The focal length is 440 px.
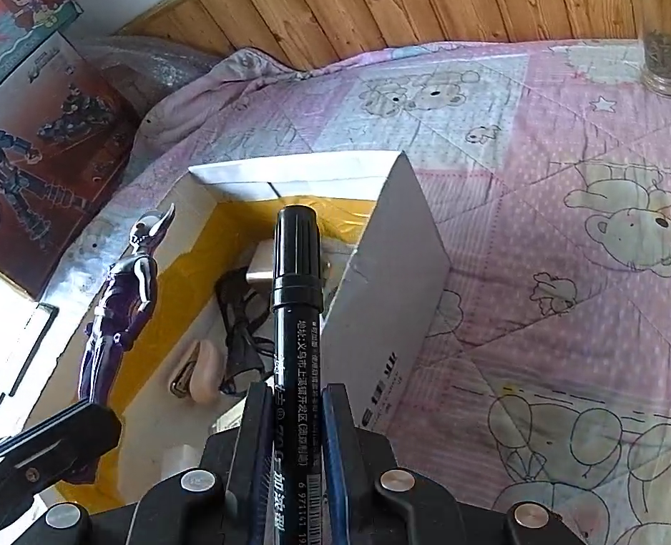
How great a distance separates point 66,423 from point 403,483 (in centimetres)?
12.0

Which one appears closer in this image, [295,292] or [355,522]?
[355,522]

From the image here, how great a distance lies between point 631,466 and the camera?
0.198 metres

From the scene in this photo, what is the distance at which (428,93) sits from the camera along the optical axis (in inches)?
19.78

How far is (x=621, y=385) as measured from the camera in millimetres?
229

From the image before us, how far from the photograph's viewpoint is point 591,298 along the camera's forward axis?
0.899ft

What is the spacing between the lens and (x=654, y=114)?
1.084 ft

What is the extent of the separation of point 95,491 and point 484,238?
15.81 inches

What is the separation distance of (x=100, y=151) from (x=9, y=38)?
1.054 feet

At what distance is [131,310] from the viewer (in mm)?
157

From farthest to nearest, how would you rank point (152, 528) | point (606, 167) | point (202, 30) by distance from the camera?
point (202, 30), point (606, 167), point (152, 528)

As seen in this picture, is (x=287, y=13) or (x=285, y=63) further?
(x=285, y=63)

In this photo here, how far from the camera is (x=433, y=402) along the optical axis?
28.6 cm

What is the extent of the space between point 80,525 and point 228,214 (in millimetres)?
374

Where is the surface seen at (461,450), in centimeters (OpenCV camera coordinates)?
(8.2, 11.2, 25.6)

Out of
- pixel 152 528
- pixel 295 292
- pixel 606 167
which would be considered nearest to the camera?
pixel 152 528

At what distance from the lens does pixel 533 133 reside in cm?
38.8

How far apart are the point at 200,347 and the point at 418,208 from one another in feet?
0.781

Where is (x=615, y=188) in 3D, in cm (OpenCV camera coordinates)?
(23.7, -7.1, 31.1)

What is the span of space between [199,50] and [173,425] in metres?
0.668

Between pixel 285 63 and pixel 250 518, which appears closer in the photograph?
pixel 250 518

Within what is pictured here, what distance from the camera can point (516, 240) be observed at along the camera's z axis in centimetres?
33.0

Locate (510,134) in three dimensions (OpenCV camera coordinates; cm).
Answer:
(17.7, -13.8, 40.2)
